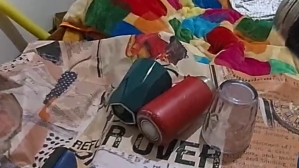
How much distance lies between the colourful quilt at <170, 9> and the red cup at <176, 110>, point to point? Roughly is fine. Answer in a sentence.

I get 581 millimetres.

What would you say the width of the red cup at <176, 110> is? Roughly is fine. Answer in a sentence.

My estimate is 59 millimetres.

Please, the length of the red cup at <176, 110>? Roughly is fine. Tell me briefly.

Estimated 119 millimetres.

